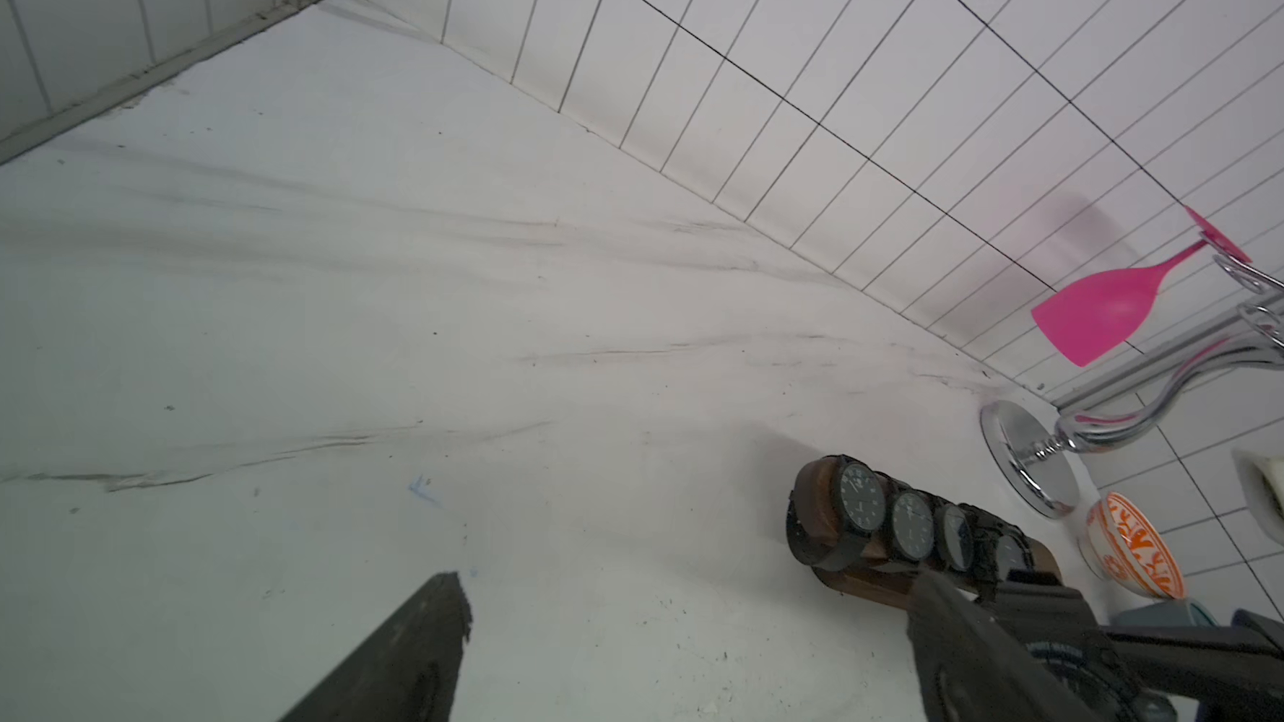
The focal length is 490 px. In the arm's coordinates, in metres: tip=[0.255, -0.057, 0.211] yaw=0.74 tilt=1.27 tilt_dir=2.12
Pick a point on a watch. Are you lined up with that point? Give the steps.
Watch: at (856, 490)
Going straight down, the gripper lands at: (445, 709)
Error right in the image ≈ 0.189 m
Error up in the image ≈ 0.103 m
Image right, in the arm's axes = (cos(yaw), sin(yaw)) = (cos(0.74), sin(0.74)) = (0.738, 0.674)
Image up, in the arm's axes = (-sin(yaw), cos(yaw)) = (-0.674, 0.738)
Move = error right · image right + error up · image up = 0.189 · (0.738, 0.674) + 0.103 · (-0.674, 0.738) = (0.070, 0.203) m
Target = tip + move = (0.255, -0.057) + (0.070, 0.203) = (0.325, 0.146) m
Length of the move = √(0.070² + 0.203²) = 0.215 m
Lined up (within 0.02 m)? 0.215 ≥ 0.02, so no
